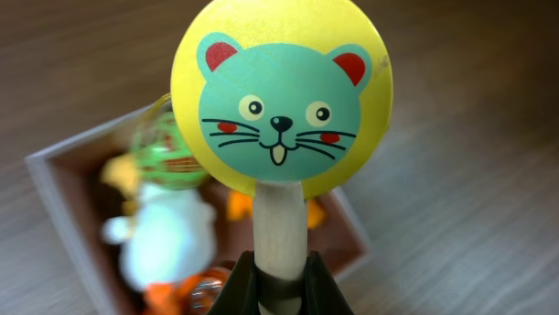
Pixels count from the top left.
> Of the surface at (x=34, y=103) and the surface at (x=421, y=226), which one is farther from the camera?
the surface at (x=421, y=226)
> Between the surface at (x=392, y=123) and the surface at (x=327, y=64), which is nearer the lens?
the surface at (x=327, y=64)
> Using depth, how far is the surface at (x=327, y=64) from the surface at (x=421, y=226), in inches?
13.9 inches
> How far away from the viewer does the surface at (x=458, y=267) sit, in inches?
14.2 inches
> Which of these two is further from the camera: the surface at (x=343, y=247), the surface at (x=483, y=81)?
the surface at (x=483, y=81)
